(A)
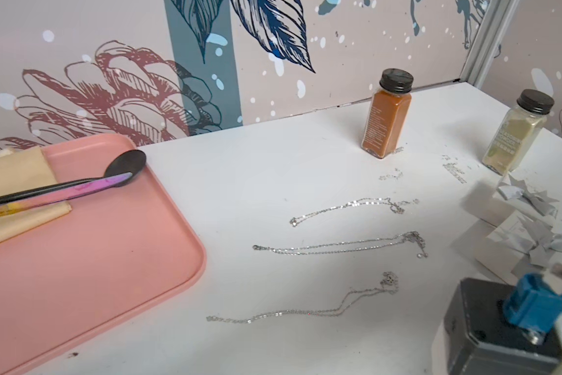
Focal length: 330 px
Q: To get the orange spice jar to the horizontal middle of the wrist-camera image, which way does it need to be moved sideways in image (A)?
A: Left
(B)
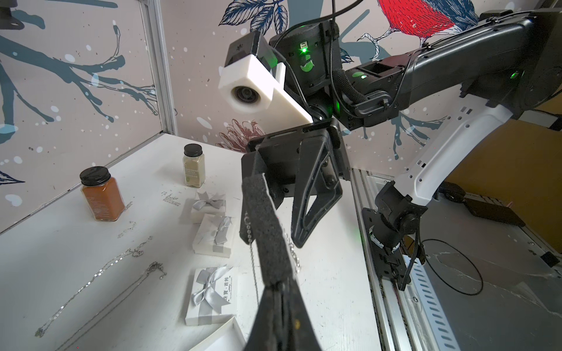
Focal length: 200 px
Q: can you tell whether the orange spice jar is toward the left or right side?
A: Left
